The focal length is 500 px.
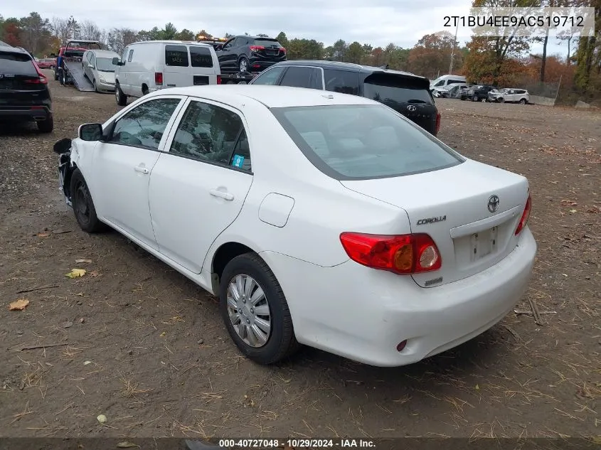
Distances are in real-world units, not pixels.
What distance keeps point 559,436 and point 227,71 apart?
19090mm

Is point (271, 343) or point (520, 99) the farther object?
point (520, 99)

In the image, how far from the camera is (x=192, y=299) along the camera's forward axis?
13.0 ft

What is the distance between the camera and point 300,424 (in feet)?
8.73

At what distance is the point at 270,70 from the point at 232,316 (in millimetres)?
6760

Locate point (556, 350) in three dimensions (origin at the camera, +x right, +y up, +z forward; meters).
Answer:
(1.74, -0.85, 3.40)

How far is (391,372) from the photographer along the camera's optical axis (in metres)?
3.12

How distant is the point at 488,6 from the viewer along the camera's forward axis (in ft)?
150

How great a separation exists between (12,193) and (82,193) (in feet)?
6.45

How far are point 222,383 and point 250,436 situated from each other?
47cm

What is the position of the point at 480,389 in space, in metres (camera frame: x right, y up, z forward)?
(1.07, -0.97, 2.97)

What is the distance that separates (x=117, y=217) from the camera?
445cm

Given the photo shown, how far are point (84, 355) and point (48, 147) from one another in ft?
23.0

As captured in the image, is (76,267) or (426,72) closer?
(76,267)

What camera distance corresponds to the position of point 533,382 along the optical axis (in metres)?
3.04

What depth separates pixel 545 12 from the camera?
41.4 meters

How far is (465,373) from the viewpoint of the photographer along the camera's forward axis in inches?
123

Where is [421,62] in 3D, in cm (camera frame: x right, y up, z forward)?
(1684, 2269, 6981)

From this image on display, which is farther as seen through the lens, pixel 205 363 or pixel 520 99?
pixel 520 99

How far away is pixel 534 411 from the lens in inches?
110

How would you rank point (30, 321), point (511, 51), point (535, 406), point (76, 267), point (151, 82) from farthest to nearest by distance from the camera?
point (511, 51) → point (151, 82) → point (76, 267) → point (30, 321) → point (535, 406)

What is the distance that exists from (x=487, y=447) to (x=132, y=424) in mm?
1833

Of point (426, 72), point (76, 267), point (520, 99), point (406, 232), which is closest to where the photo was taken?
point (406, 232)
